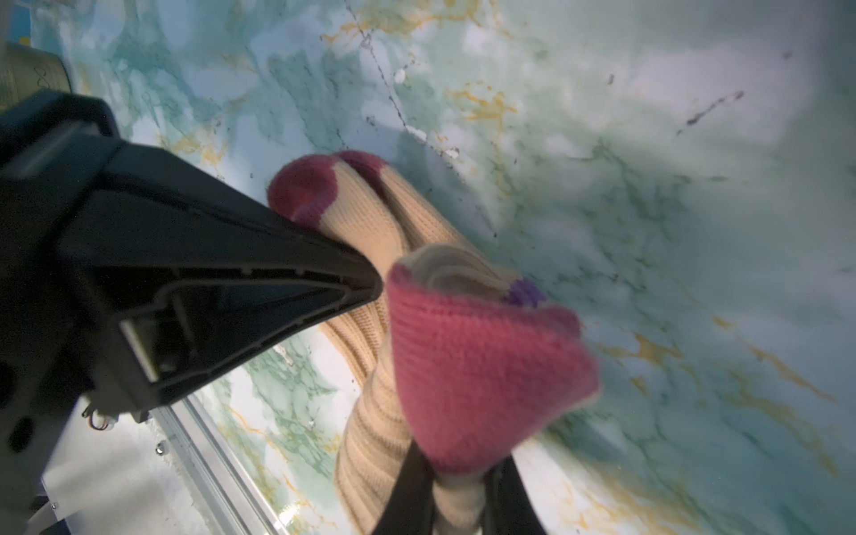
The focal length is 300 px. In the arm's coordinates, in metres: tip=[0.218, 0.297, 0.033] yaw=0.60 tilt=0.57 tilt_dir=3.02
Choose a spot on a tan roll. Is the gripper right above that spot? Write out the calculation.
Tan roll: at (370, 445)
Going straight down, the gripper lands at: (475, 391)
Offset right in the image ~ -0.022 m
Offset up in the image ~ -0.004 m
Image right, in the arm's axes = (cos(yaw), sin(yaw)) = (cos(0.60), sin(0.60)) = (0.825, 0.565)
Image up, in the arm's axes = (-sin(yaw), cos(yaw)) = (-0.565, 0.825)
Move = offset right * image right + offset up * image up = -0.022 * (0.825, 0.565) + (-0.004) * (-0.565, 0.825) = (-0.016, -0.016) m
Target = tip + move = (0.218, 0.297) + (-0.016, -0.016) = (0.202, 0.281) m
Length of the move = sqrt((-0.016)**2 + (-0.016)**2) = 0.023 m
Lined up (within 0.02 m)? 0.023 >= 0.02, so no
